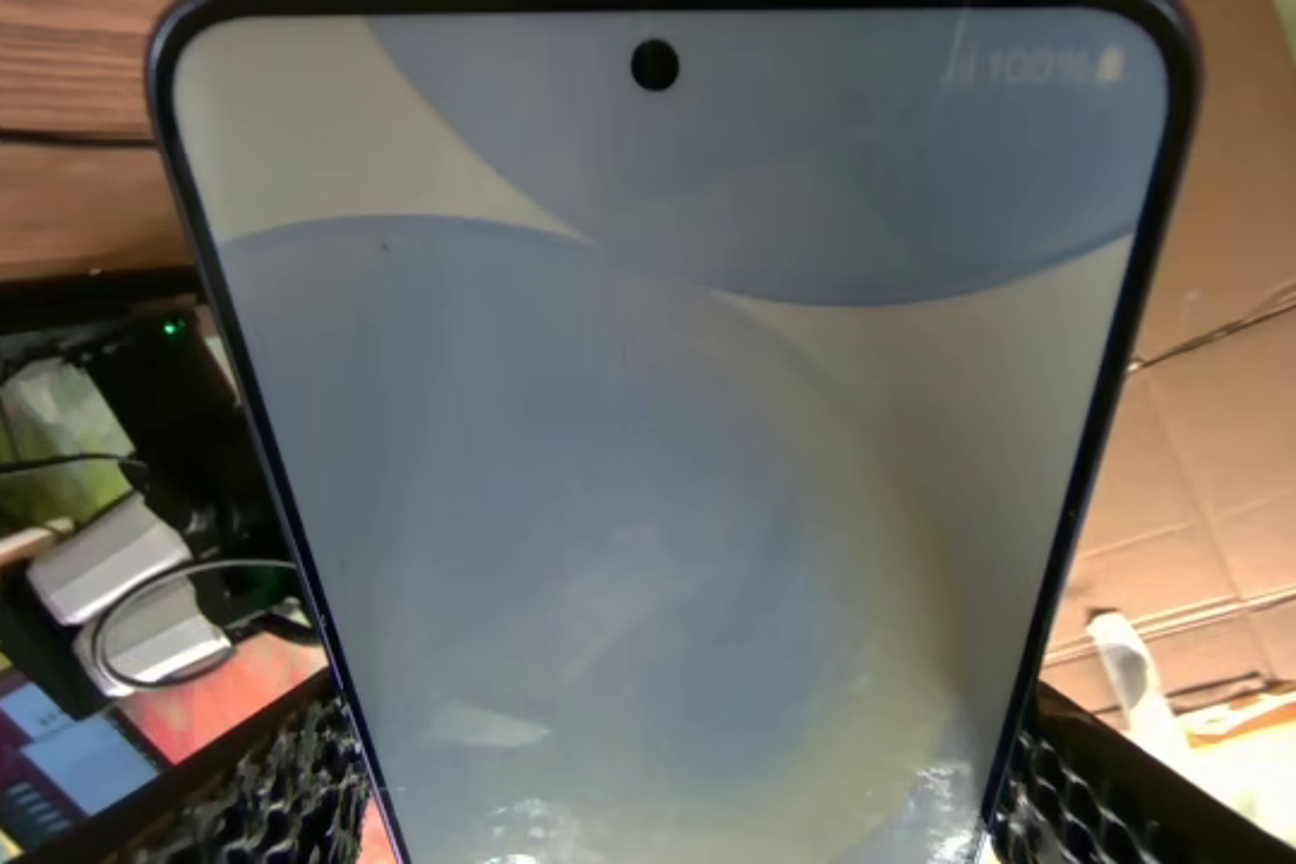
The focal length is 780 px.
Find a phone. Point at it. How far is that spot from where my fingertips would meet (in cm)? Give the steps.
Where the fingertips would meet: pixel (688, 709), depth ~ 9.5 cm
Phone: pixel (680, 267), depth ~ 6.5 cm
Forward = object depth - fingertip depth = 6.5 - 9.5 = -3.0 cm
Right of the fingertips ~ 0.0 cm
Down from the fingertips ~ -4.7 cm
Distance = sqrt(forward**2 + right**2 + down**2) = sqrt((-3.0)**2 + 0.0**2 + (-4.7)**2) = 5.6 cm
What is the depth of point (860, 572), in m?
0.08
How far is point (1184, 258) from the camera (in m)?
0.80
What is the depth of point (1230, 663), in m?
0.90
